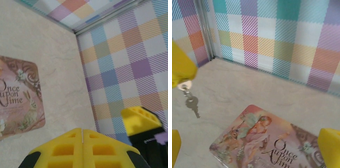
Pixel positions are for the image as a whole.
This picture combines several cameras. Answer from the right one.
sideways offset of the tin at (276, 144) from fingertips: 6.8 cm right
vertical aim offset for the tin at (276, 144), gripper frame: 19.6 cm down
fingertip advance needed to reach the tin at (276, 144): 16.0 cm
